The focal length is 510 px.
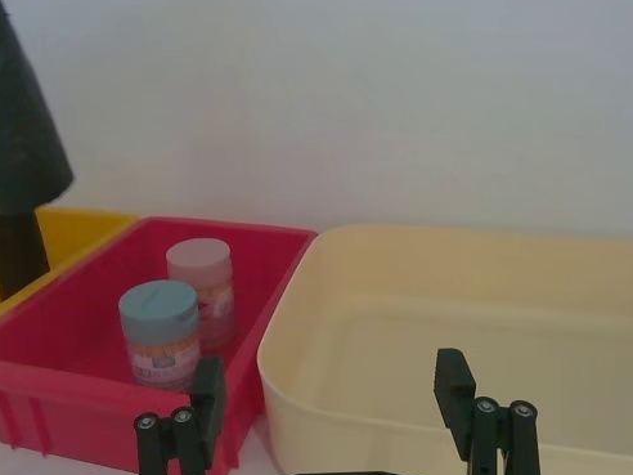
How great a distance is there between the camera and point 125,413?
258 millimetres

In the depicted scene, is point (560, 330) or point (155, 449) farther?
point (560, 330)

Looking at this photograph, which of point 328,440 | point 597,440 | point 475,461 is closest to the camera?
point 475,461

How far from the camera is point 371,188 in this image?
48.5 cm

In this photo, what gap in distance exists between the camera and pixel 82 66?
19.65 inches

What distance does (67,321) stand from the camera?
37.0 cm

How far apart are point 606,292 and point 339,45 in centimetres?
30.8

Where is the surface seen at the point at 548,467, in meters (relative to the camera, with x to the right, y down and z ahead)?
(0.108, 0.108, 0.232)

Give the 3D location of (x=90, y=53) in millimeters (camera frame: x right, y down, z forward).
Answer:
(-220, -179, 491)

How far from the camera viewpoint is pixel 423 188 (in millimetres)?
472

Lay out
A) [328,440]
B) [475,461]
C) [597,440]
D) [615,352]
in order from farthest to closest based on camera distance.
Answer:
[615,352] > [597,440] > [328,440] > [475,461]

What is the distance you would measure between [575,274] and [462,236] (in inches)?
3.90

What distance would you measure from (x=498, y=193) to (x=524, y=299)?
9.6 cm

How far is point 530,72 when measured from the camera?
41.0 cm

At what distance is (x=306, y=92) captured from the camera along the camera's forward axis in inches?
18.19

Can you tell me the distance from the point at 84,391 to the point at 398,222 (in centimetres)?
32.0

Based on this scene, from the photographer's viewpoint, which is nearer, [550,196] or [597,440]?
[597,440]

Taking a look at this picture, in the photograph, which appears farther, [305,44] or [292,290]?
[305,44]

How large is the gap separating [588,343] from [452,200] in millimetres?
165

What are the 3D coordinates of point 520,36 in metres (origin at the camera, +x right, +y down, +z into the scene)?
(0.159, -0.157, 0.401)

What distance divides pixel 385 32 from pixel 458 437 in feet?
1.18

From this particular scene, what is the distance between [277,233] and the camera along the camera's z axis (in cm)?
45.4

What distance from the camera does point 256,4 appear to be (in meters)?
0.44
